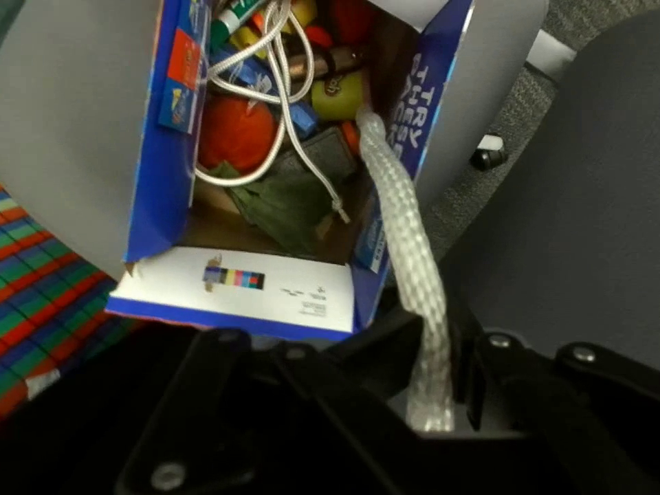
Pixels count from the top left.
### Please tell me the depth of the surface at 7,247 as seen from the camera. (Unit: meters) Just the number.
0.568

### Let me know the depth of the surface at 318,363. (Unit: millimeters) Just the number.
117

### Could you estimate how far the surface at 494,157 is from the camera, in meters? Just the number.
0.981

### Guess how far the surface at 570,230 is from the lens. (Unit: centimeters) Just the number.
33.0

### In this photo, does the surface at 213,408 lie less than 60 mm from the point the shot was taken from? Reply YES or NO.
NO

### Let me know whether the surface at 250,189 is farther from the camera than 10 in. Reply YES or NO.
YES

